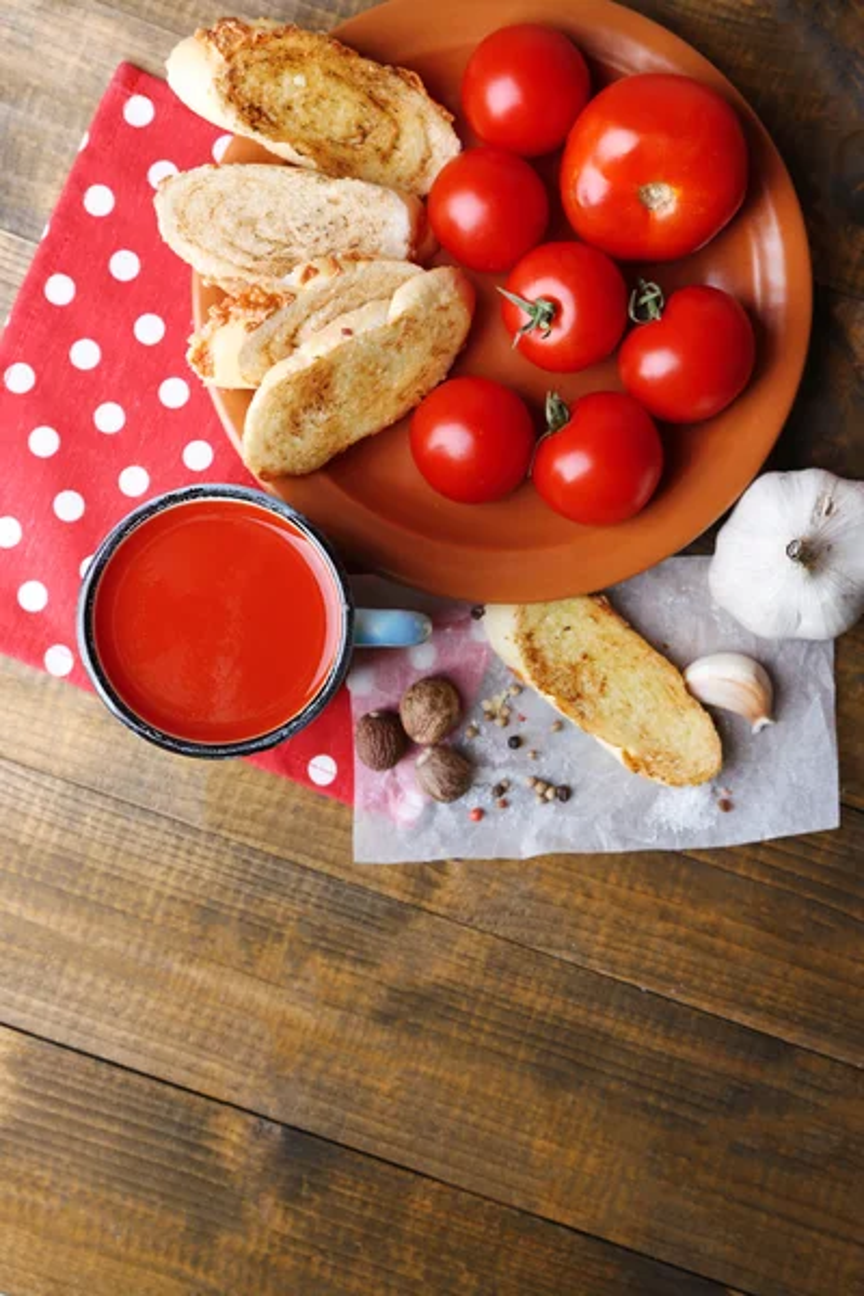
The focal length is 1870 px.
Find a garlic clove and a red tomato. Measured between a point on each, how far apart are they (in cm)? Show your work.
Garlic clove: pixel (733, 685), depth ≈ 61.9 cm
Red tomato: pixel (653, 167), depth ≈ 56.8 cm
Difference across the image ≈ 16.2 cm
Depth difference = 61.9 − 56.8 = 5.1 cm
Distance = √(difference across the image² + depth difference²) = √(16.2² + 5.1²) = 17.0 cm
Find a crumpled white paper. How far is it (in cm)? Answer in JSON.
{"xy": [577, 761], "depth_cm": 63.1}
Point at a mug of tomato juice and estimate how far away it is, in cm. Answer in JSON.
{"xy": [221, 621], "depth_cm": 56.6}
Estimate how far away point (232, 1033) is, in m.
0.634
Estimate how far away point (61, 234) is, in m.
0.620
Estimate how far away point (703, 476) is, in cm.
59.9
